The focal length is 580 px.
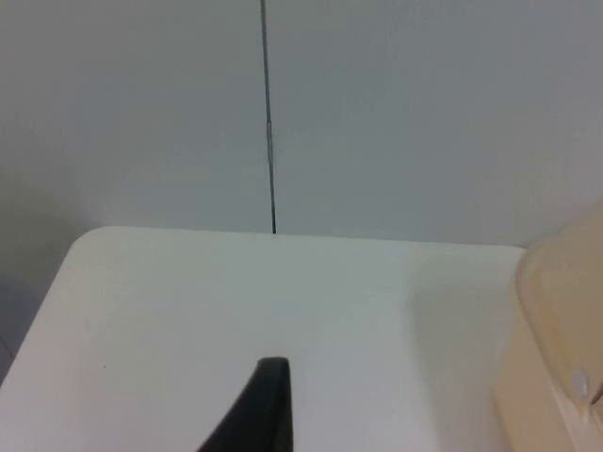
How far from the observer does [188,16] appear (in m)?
0.450

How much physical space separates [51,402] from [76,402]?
0.021 metres

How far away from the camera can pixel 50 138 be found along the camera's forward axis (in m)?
0.550

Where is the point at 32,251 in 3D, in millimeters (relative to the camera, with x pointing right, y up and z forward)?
(-316, -18, 677)

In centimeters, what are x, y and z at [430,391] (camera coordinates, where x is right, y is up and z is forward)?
(10.8, -13.4, 50.0)

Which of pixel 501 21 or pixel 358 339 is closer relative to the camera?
pixel 501 21

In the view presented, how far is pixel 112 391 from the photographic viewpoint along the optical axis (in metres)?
0.496

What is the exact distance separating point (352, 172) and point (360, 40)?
0.140m

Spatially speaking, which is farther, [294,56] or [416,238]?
[416,238]

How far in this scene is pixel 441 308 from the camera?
569mm

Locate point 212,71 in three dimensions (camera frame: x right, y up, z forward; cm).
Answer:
(-7.7, 13.8, 48.5)

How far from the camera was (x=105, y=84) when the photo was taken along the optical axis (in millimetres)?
500

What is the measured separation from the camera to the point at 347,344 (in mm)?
535

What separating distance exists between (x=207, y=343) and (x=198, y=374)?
0.033 metres

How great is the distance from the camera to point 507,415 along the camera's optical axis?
454mm

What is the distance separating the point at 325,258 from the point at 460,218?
0.147 m

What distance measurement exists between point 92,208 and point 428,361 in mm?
379

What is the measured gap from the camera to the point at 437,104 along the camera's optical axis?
0.500 meters

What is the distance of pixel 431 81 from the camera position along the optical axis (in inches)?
19.02

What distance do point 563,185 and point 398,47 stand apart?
8.92 inches
